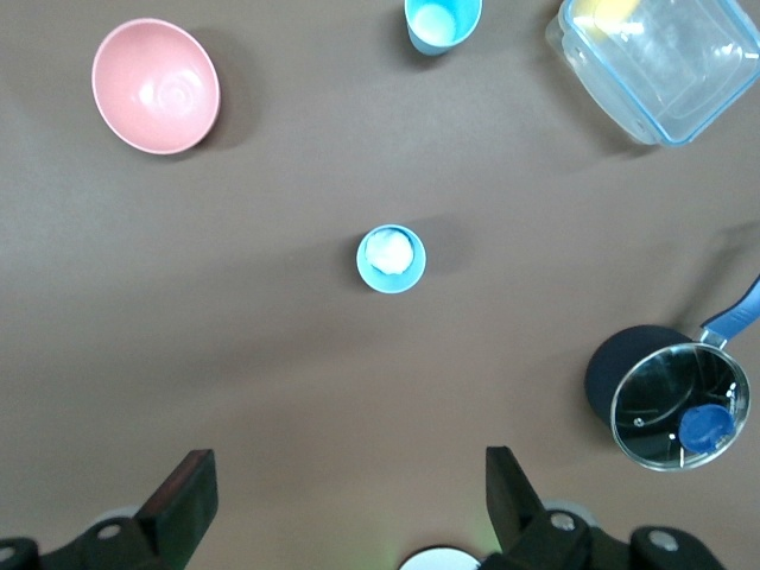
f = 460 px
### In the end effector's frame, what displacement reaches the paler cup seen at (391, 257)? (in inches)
right by 1.0 inches, up by 1.9 inches and forward by 16.3 inches

